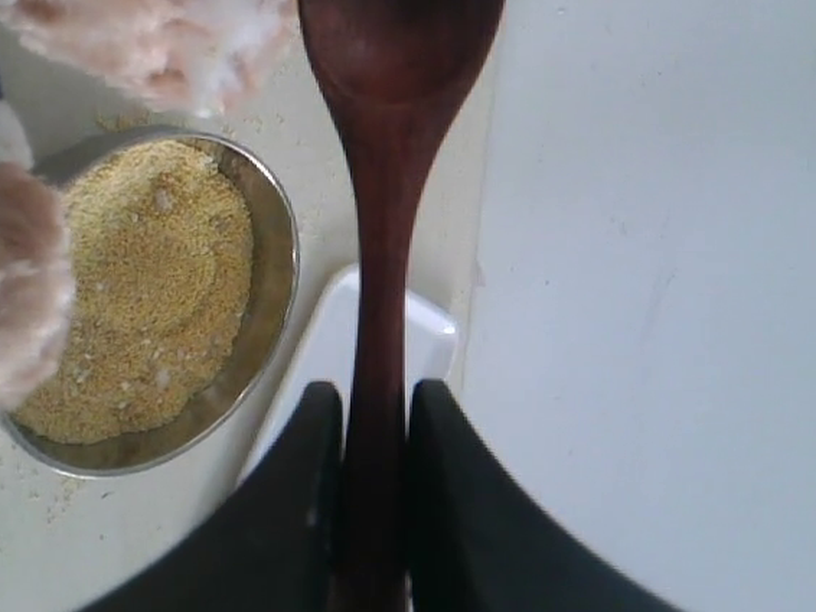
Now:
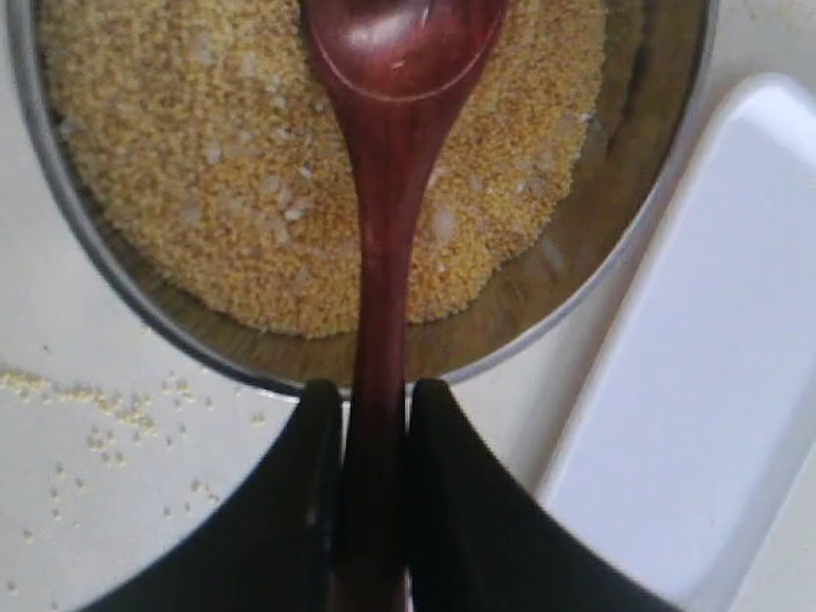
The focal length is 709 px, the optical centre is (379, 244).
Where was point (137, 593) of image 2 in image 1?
on the gripper
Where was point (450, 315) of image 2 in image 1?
[163, 425]
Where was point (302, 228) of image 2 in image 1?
[84, 386]
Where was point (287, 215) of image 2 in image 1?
[77, 380]
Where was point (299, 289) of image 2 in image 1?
[82, 419]
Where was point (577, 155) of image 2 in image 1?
[235, 334]
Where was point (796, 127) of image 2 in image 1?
hidden
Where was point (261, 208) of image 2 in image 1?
[65, 378]
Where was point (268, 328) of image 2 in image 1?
[65, 441]
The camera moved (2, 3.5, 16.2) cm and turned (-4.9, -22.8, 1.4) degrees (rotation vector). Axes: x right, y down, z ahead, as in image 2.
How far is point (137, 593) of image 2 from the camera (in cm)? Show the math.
In image 1: it moves with the camera, so can't triangulate
Depth: about 6.2 cm
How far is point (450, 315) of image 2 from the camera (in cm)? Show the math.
In image 1: (163, 425)
Lens distortion: small
With the camera's turn undone = (163, 425) rotated by (4.9, 22.8, -1.4) degrees = (457, 357)
Parallax in y = 357 - 315 = 42 px
Pixels from centre = 357 - 244 = 113 px
Depth = (focal length * move down - pixels from centre * move ahead) / parallax = (709 * 3.5 - 113 * 16.2) / 42 = (2481.5 - 1830.6) / 42 = 650.9 / 42 = 15.5 cm
